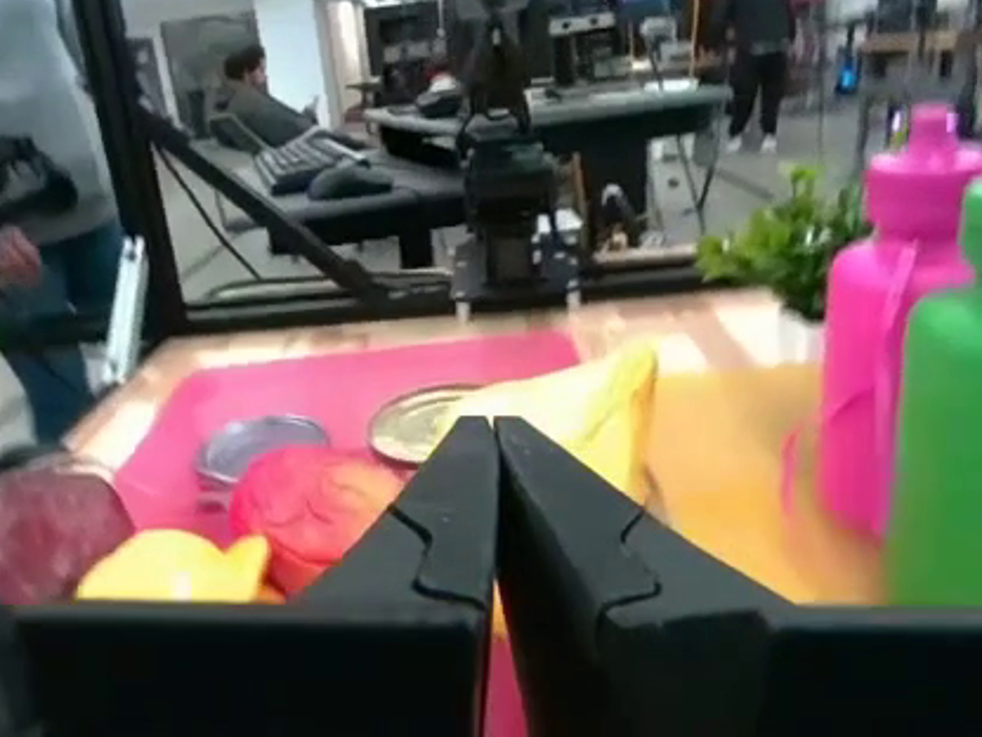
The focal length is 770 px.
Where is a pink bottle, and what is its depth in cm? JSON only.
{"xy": [898, 265], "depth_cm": 33.7}
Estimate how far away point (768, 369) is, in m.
0.417
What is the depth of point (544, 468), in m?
0.086
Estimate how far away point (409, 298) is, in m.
0.765
